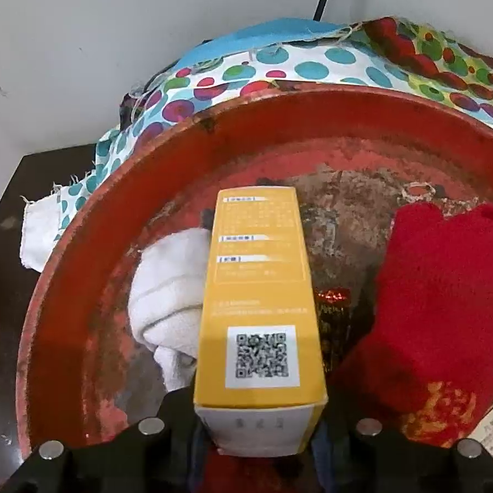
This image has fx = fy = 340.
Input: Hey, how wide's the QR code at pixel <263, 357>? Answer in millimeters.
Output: 13
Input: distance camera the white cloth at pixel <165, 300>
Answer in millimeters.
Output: 126
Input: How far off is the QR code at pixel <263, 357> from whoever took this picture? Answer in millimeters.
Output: 81
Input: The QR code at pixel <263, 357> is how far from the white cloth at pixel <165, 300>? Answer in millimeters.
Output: 59
